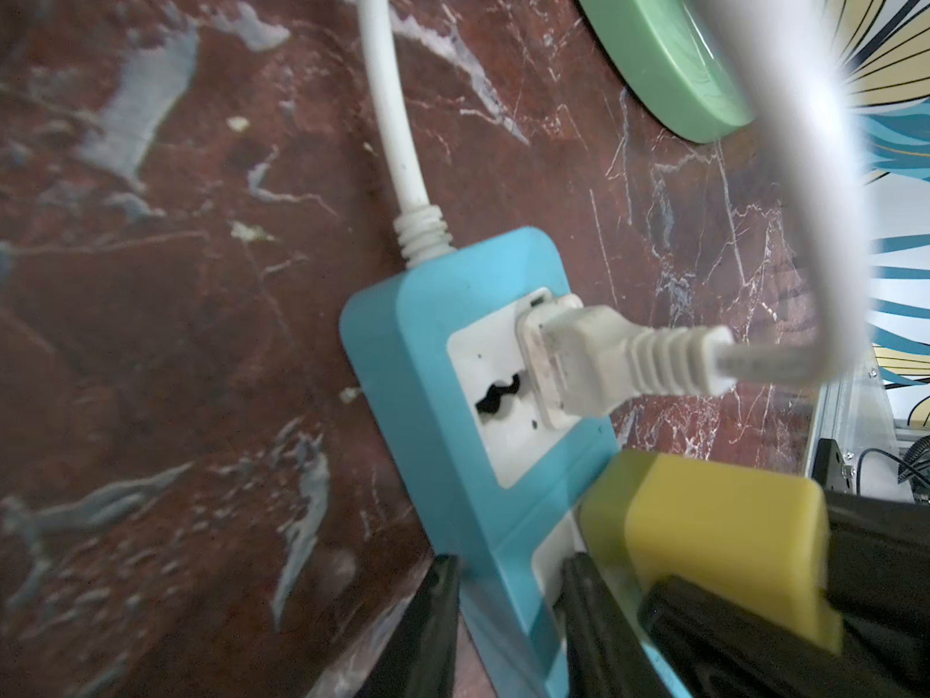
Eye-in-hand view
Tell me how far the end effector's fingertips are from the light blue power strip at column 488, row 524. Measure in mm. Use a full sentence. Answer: The gap between the jaw tips and the light blue power strip at column 488, row 524 is about 21 mm.
